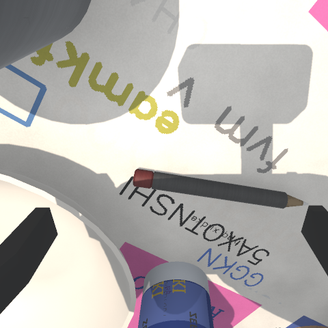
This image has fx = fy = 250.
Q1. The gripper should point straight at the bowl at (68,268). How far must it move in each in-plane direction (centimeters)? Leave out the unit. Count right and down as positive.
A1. -7.9, 8.0

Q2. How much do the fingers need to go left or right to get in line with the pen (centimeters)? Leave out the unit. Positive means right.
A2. 1.9

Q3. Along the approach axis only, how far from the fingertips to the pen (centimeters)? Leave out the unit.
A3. 4.1

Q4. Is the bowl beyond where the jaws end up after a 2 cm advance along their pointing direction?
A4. yes

